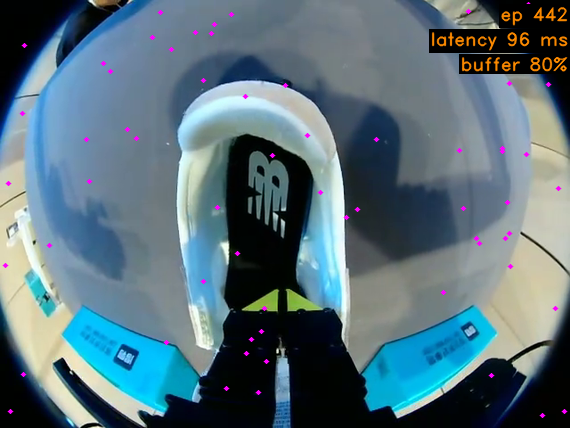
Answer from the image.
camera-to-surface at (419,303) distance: 9.3 inches
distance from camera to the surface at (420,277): 8.4 inches
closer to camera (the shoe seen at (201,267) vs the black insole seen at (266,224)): the shoe
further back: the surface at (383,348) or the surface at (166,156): the surface at (383,348)
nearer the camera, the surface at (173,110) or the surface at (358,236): the surface at (173,110)
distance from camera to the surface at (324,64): 5.0 inches
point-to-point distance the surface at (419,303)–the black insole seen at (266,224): 11.9 inches
